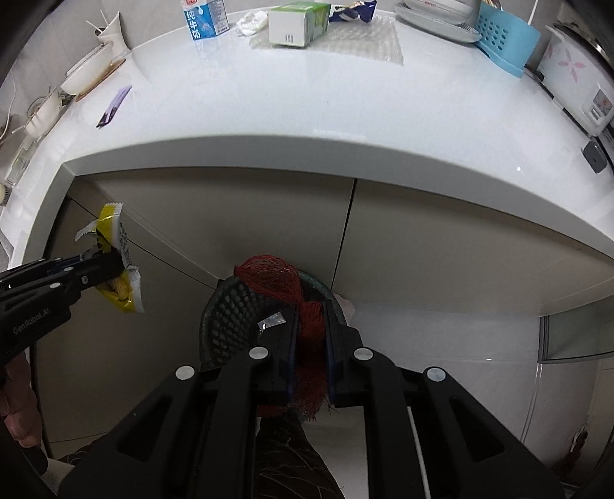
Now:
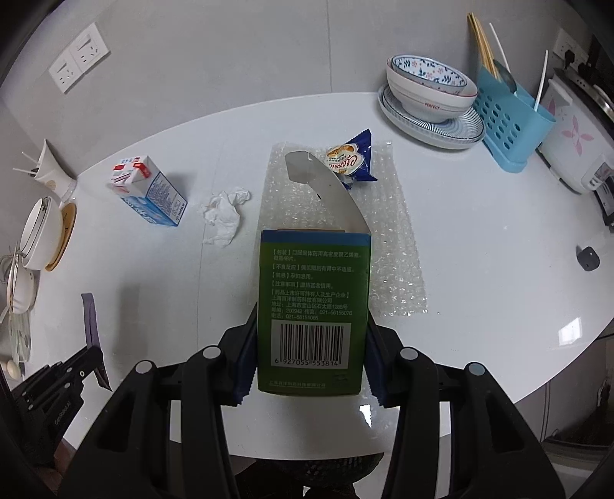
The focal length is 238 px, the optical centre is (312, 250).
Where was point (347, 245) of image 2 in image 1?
moved
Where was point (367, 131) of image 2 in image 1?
[374, 0]
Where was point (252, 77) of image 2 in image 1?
out of view
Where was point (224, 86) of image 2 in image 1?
out of view
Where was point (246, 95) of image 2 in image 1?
out of view
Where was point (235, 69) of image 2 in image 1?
out of view
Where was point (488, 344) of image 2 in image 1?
[479, 111]
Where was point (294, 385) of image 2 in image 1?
moved
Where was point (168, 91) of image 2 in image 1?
out of view
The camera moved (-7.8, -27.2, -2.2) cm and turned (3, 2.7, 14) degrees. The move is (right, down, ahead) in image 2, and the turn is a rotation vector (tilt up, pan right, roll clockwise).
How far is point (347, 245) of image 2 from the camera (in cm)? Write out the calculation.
Match in image 1: it moved, so can't triangulate
Depth by eye ≈ 9.6 cm
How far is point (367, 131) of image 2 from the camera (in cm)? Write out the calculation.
Match in image 1: (374, 0)
Lens distortion: too large to triangulate
Depth by eye ≈ 26.0 cm
